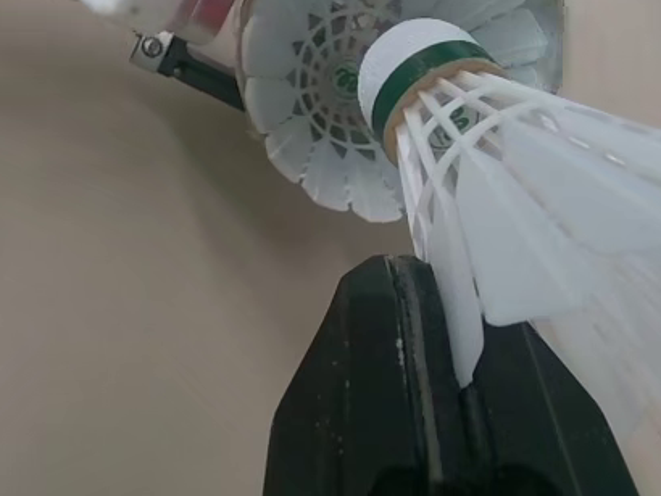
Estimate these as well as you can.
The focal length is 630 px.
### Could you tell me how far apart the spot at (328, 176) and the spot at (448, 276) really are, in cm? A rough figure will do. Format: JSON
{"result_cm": 8}

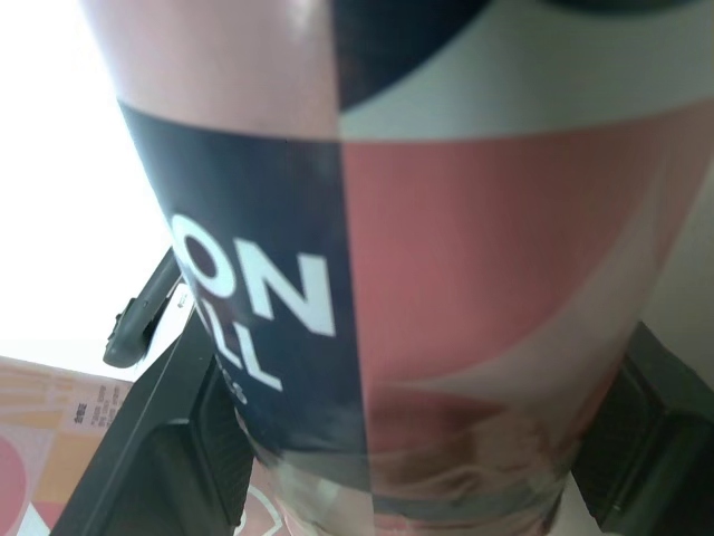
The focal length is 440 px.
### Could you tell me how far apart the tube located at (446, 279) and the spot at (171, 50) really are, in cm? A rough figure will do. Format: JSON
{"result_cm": 3}

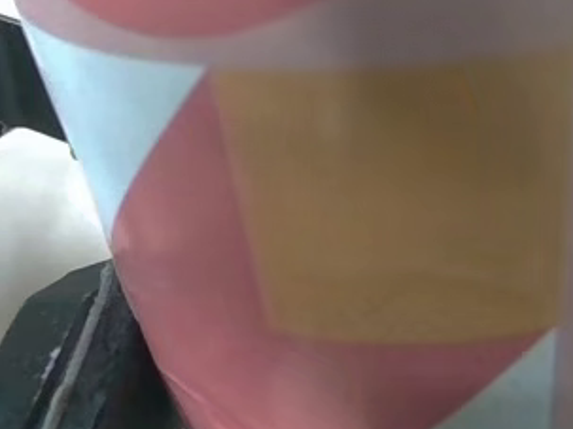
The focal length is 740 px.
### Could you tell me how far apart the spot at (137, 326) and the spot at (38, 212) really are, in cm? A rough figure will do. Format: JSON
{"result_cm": 16}

